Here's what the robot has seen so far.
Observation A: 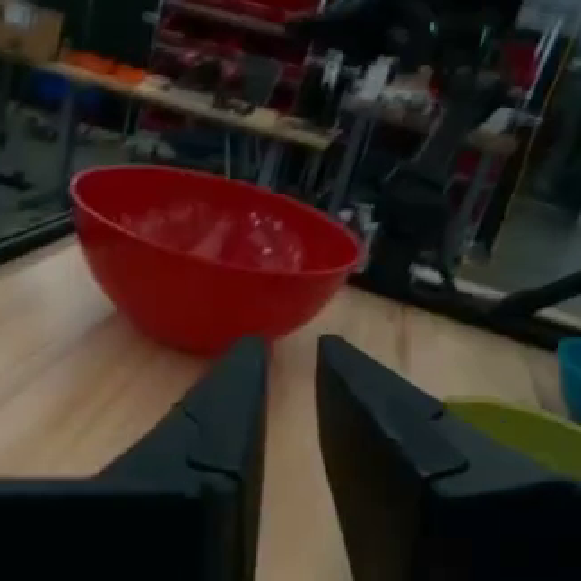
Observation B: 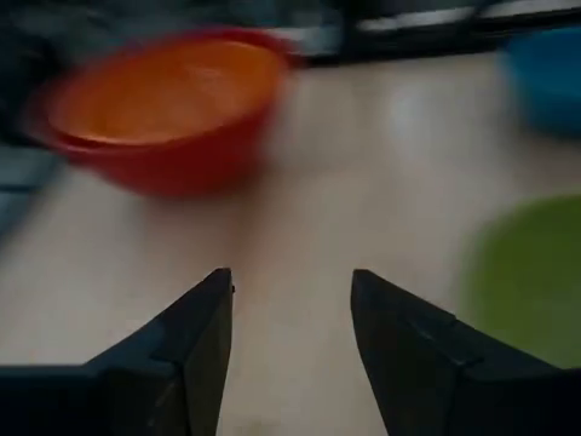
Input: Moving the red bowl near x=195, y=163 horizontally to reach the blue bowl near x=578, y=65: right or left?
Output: Right
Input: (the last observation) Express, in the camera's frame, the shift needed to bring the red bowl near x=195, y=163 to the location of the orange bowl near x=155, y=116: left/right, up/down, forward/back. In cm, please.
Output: Left: 6.5 cm, up: 7.0 cm and forward: 10.6 cm
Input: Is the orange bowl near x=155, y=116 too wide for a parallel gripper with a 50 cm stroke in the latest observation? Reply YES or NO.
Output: NO
